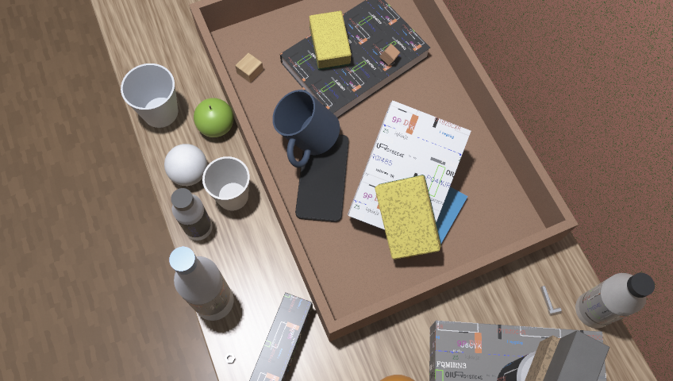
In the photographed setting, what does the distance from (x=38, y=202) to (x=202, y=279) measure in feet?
4.03

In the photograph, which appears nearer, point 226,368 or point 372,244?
point 226,368

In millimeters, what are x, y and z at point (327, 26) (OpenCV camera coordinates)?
(-15, -274, 1075)

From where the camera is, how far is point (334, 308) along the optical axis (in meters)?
0.97

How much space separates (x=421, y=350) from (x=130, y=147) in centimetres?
125.3

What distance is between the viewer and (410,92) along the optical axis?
1112 millimetres

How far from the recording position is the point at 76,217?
5.953 ft

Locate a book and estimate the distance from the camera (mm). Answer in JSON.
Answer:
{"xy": [366, 62], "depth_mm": 1100}

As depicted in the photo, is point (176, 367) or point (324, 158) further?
point (176, 367)

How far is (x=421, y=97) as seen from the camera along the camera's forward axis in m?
1.11

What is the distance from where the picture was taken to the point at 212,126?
3.381ft

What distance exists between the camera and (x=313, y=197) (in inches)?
40.46

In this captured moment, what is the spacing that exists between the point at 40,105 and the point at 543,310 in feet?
5.30

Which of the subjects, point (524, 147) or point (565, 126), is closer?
point (524, 147)

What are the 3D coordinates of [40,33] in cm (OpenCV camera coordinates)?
(-94.2, -49.8, 204.3)

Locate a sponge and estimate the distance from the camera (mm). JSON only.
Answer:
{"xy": [408, 217], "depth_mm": 944}

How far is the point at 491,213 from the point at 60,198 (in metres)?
1.31

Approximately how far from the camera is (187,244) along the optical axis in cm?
100.7

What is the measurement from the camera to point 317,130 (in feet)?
3.25
